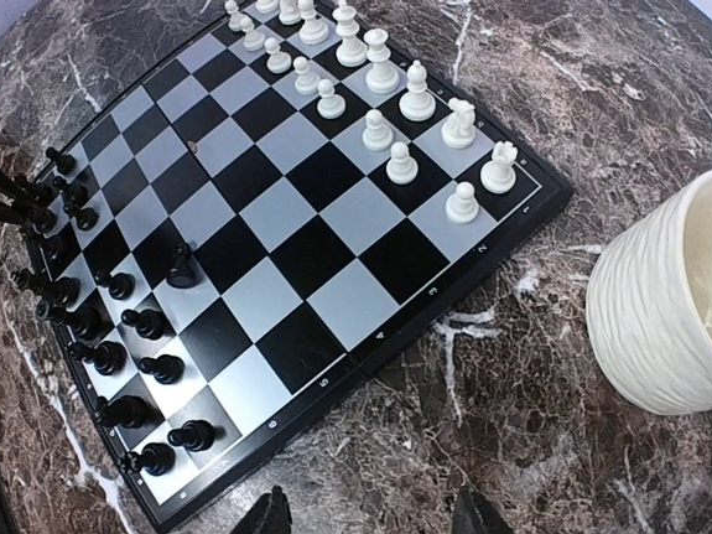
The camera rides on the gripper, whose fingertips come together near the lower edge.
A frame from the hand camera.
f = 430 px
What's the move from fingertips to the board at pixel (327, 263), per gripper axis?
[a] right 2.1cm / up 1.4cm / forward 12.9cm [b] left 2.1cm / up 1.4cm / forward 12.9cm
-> [b]
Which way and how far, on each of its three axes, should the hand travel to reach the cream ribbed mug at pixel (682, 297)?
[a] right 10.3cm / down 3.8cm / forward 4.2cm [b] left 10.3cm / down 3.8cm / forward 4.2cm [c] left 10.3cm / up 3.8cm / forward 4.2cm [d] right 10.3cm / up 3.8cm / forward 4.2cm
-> [d]
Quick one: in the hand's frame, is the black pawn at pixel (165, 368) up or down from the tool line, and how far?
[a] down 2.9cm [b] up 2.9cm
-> [a]
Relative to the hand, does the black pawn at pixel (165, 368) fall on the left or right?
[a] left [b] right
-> [a]
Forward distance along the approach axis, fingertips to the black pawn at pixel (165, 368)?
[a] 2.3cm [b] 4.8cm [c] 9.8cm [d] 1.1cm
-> [c]
